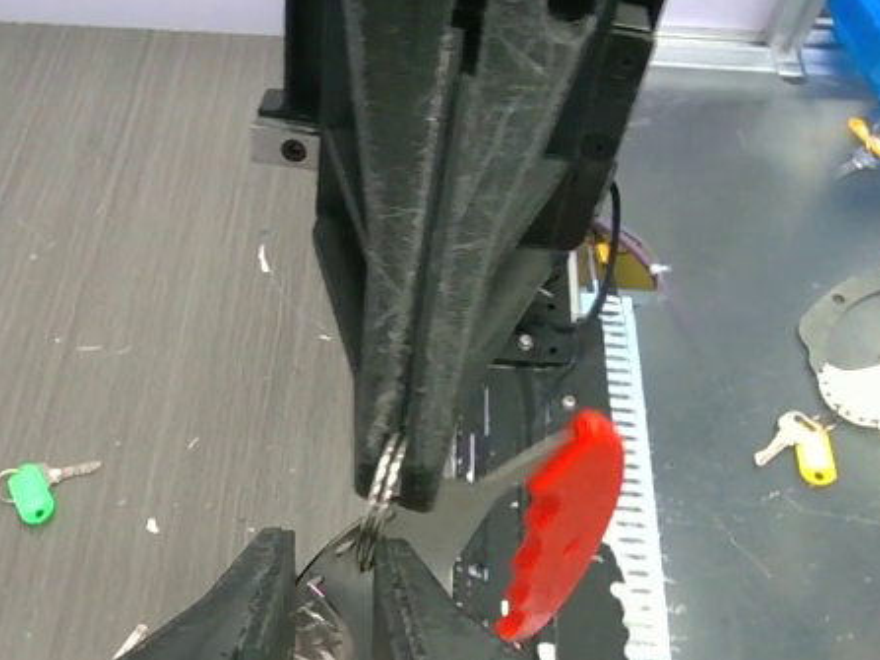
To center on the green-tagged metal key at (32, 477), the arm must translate left.
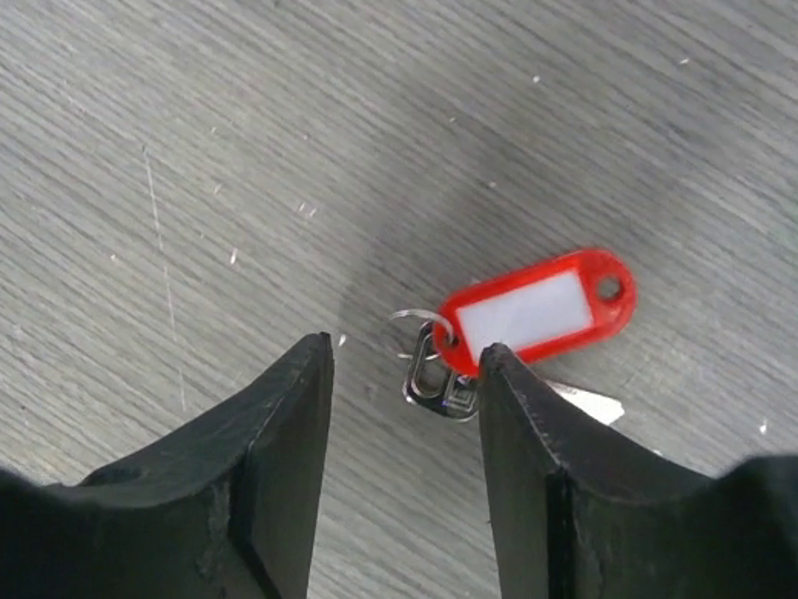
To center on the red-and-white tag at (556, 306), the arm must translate right.
